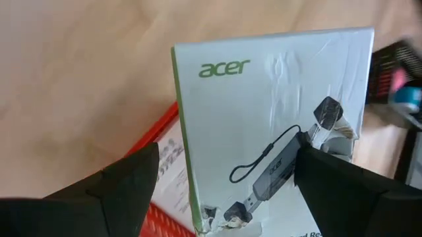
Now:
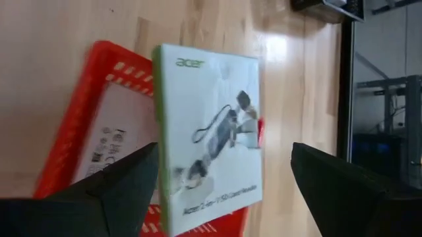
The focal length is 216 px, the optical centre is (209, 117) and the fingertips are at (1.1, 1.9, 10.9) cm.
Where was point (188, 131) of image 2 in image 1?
[224, 168]
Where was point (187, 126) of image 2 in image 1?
[222, 162]
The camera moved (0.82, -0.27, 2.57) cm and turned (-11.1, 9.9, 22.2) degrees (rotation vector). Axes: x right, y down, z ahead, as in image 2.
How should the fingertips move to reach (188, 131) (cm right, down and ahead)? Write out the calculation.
Match in image 1: (224, 168)
Lens distortion: small
With the camera's turn undone = (224, 168) rotated by (11.1, -9.9, -22.2) degrees = (197, 124)
Shift in x = 197 - 188 = 9 px, too small to triangulate
Depth by eye: about 13.1 cm
Right of the camera = (x - centre x) * depth / focal length = (188 - 209) * 13.1 / 216 = -1.3 cm
Down from the camera = (y - centre y) * depth / focal length = (131 - 117) * 13.1 / 216 = 0.8 cm
Offset = (right, down, depth) - fingertips = (-1.3, 0.8, 13.1) - (1.1, 1.9, 10.9) = (-2.4, -1.1, 2.2) cm
Is that point where the fingertips would close? no
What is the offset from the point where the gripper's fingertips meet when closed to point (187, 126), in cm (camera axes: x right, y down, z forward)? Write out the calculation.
Match in image 1: (222, 162)
Lens distortion: small
With the camera's turn undone = (222, 162) rotated by (11.1, -9.9, -22.2) degrees = (193, 119)
Shift in y = 119 - 126 = -7 px, too small to triangulate
Depth by eye: about 13.0 cm
Right of the camera = (x - centre x) * depth / focal length = (187 - 209) * 13.0 / 216 = -1.3 cm
Down from the camera = (y - centre y) * depth / focal length = (126 - 117) * 13.0 / 216 = 0.5 cm
Offset = (right, down, depth) - fingertips = (-1.3, 0.5, 13.0) - (1.1, 1.9, 10.9) = (-2.4, -1.4, 2.1) cm
Is that point where the fingertips would close? no
